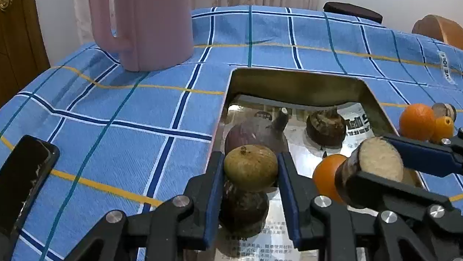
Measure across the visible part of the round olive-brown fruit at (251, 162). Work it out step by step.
True size ≈ 2.5 cm
Opposite edges: (251, 144), (251, 192)
Apparent size = 192 − 144 = 48 px
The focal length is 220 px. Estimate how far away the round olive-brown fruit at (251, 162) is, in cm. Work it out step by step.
Distance from the camera = focal length × true size / apparent size = 220 × 2.5 / 48 = 11.5 cm
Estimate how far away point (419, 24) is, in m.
1.530
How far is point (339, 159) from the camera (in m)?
0.152
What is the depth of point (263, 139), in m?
0.151
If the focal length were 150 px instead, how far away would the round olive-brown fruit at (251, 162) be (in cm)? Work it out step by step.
Distance from the camera = focal length × true size / apparent size = 150 × 2.5 / 48 = 7.8 cm
